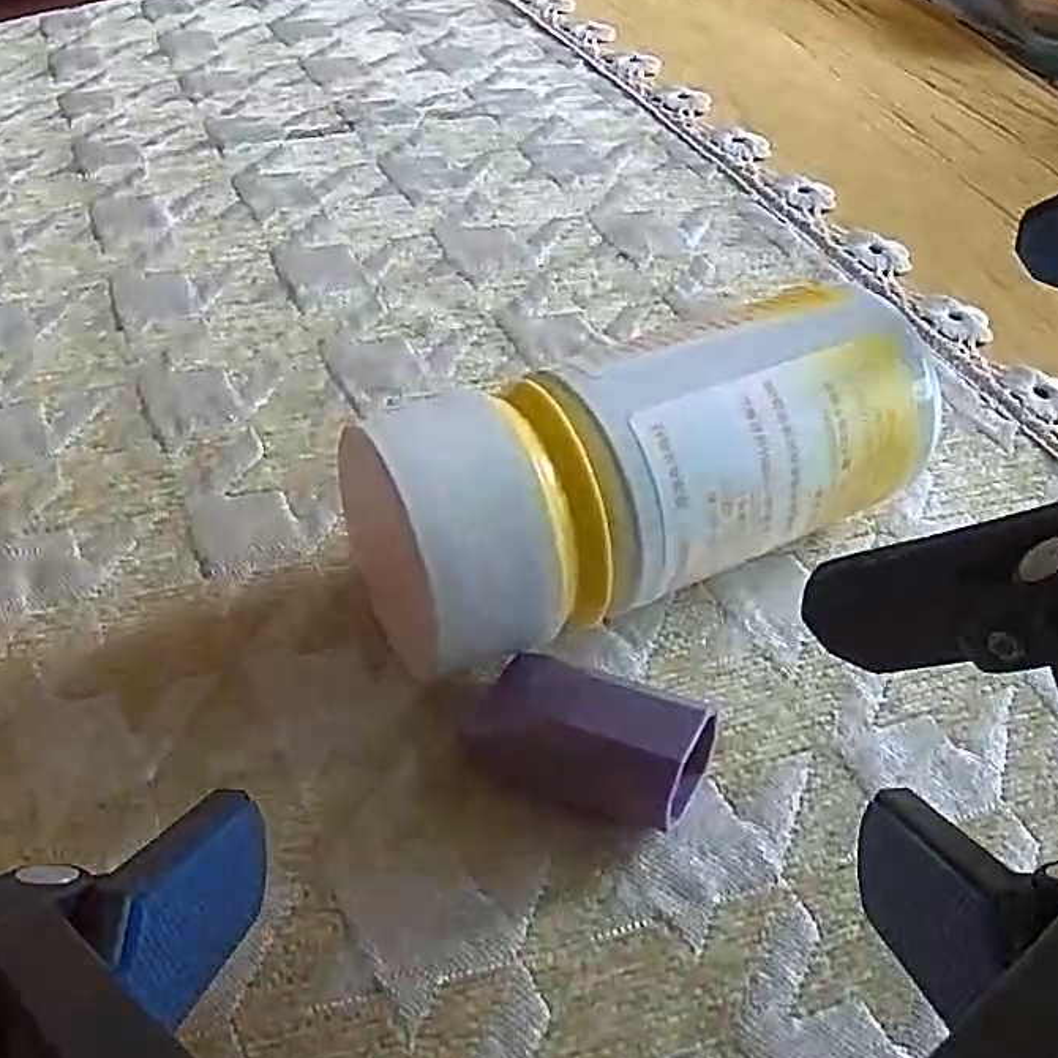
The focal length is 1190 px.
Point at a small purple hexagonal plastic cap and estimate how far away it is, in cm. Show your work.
Position in the image: (589, 738)
Endpoints: (561, 812), (605, 673)
Size in pixels = sqrt((605 - 561)^2 + (812 - 673)^2) = 146 px
Actual size ≈ 2.3 cm
Distance = focal length * actual size / size in pixels = 1190 * 2.3 / 146 = 18.7 cm
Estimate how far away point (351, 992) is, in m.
0.162
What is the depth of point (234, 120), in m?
0.359
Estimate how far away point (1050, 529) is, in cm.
13.1
